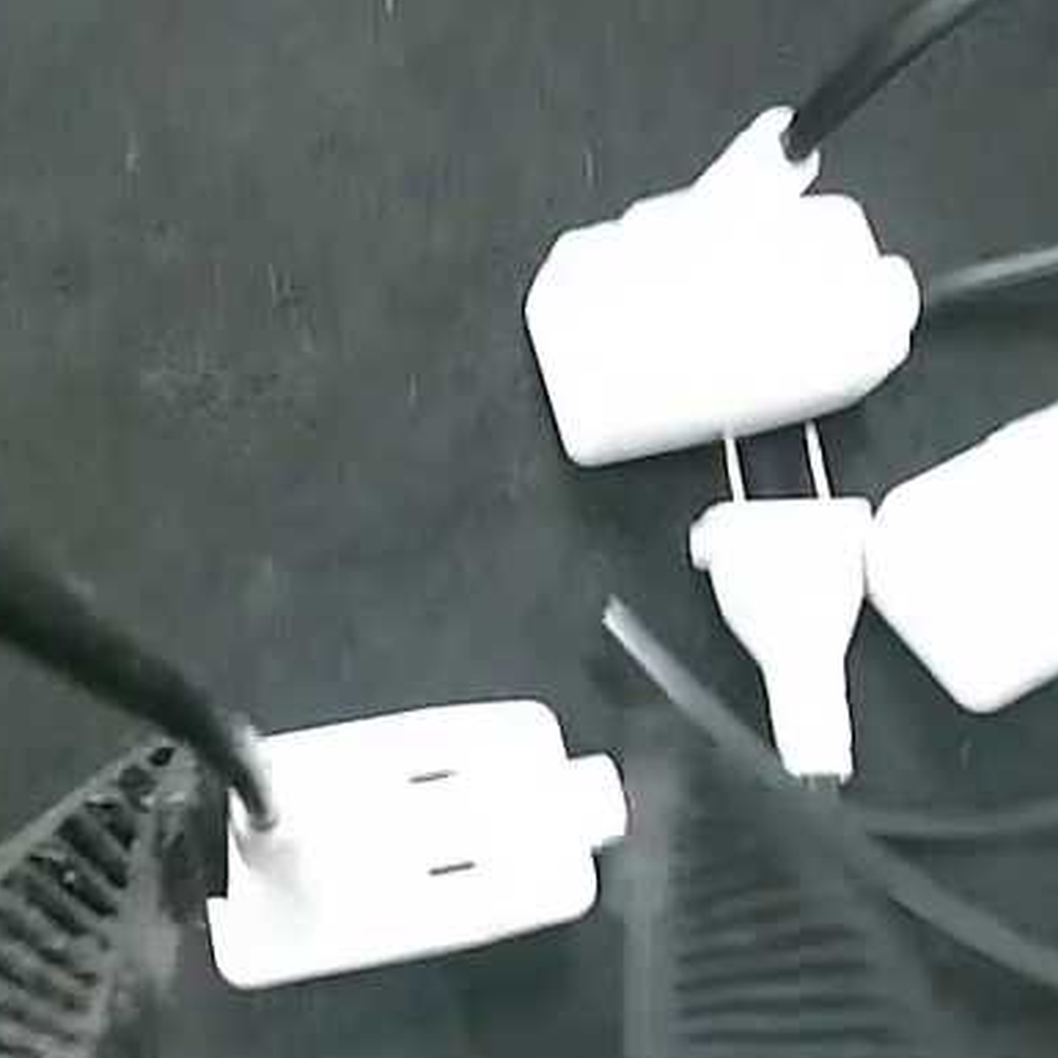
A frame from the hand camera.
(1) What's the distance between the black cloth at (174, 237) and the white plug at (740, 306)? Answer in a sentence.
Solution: That's roughly 0.088 m.
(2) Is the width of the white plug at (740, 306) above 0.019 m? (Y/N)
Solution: Y
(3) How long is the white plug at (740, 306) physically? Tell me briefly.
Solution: Estimated 0.052 m.
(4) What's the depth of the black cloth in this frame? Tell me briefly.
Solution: About 0.199 m from the camera.
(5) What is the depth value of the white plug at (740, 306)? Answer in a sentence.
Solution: I'd say 0.176 m.
